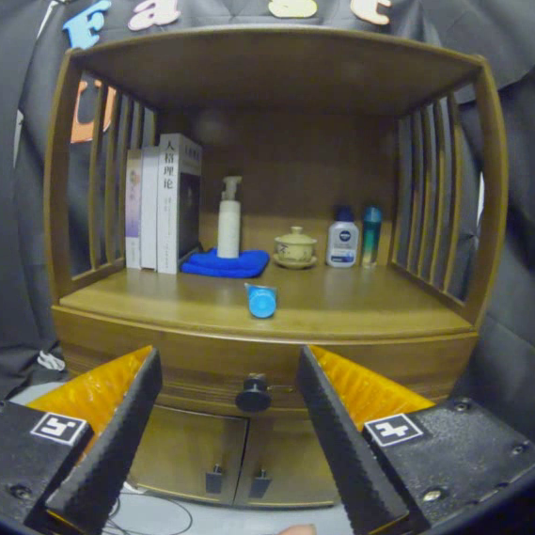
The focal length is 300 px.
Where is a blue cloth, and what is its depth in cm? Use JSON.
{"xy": [205, 263], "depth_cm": 50.8}
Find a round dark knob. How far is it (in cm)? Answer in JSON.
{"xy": [251, 398], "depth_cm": 24.7}
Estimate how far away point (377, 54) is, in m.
0.288
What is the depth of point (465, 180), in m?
0.764
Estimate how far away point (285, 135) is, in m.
0.591
